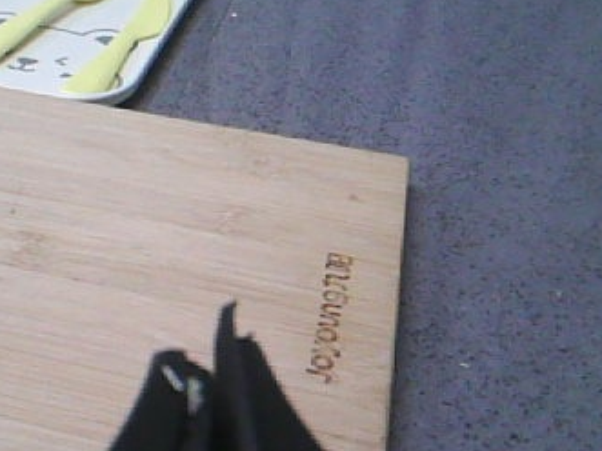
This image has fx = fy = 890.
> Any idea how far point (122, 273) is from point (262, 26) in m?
Best guess: 0.284 m.
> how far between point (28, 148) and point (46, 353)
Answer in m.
roughly 0.131 m
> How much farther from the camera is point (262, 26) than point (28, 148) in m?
Just about 0.178 m.
